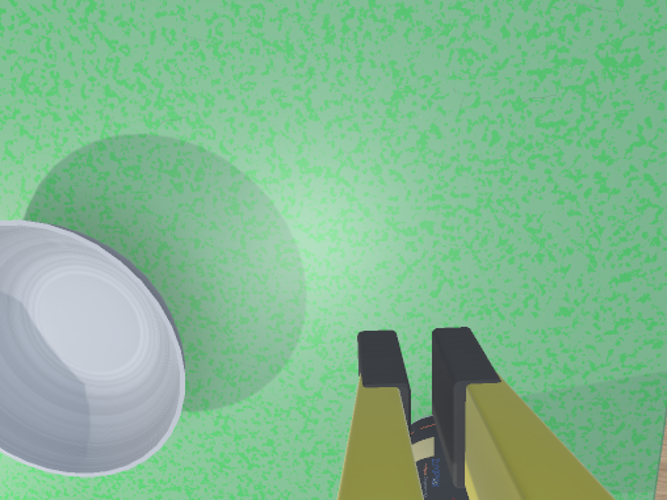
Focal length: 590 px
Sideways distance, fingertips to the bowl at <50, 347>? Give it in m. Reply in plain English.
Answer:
Estimate: 0.214 m left.
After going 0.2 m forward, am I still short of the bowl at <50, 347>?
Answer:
yes
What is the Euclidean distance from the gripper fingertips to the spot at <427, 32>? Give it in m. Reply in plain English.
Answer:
It's 0.227 m.
